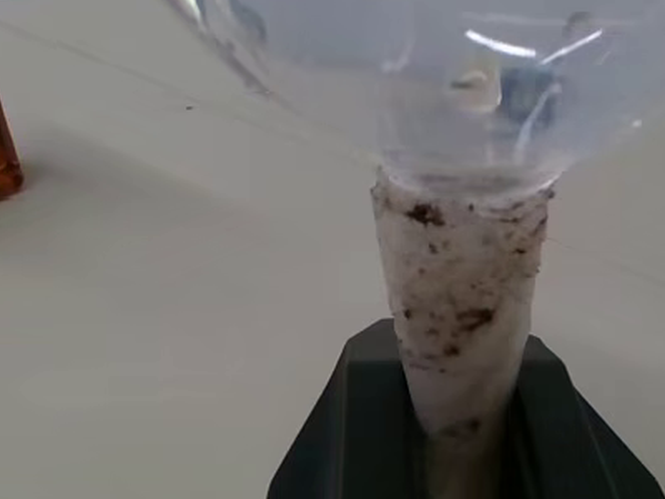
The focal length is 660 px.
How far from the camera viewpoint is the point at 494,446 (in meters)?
0.068

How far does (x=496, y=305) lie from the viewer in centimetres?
6.0

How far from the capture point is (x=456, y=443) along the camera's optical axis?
0.218 feet

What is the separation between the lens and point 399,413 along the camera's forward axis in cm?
6.5

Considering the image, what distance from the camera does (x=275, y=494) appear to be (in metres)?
0.061

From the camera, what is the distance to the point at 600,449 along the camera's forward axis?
6.3 centimetres

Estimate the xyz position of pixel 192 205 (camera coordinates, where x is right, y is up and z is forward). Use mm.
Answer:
(-54, 17, 259)

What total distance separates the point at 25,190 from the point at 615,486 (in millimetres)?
272

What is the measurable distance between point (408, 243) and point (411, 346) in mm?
11

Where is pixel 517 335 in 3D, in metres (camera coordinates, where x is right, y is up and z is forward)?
(0.018, -0.008, 0.063)

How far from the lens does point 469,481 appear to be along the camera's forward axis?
0.069 meters

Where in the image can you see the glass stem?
(461,311)

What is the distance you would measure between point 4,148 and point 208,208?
8.0cm

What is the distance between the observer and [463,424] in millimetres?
65

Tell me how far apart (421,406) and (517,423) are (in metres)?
0.011
